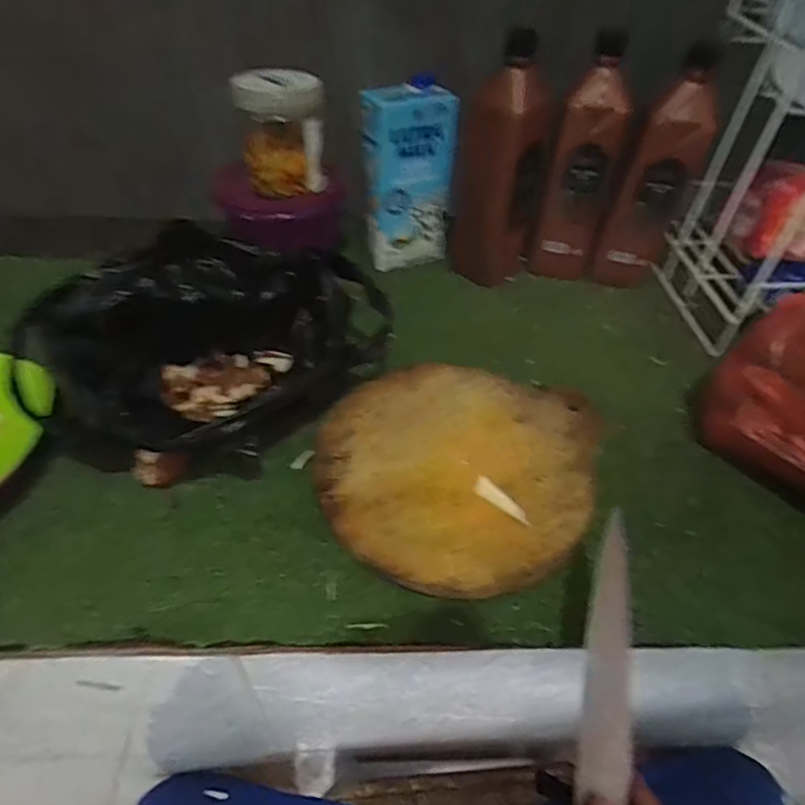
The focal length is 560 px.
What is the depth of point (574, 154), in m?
0.627
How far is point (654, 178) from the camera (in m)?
0.627
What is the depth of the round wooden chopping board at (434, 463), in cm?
48.9
